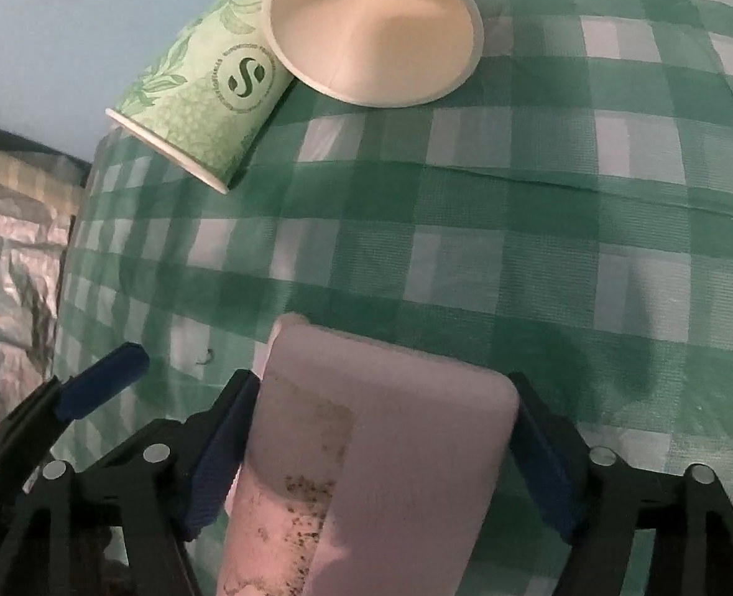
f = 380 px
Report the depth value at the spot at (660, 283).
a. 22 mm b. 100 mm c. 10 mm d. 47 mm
b.
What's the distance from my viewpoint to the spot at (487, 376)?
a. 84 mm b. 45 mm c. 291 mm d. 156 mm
a.
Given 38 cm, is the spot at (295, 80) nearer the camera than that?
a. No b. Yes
b.
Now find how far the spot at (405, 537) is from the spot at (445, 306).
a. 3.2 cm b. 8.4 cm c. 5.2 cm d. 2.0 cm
b.
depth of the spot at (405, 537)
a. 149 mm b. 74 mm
b.
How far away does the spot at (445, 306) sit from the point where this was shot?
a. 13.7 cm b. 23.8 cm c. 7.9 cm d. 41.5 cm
a.
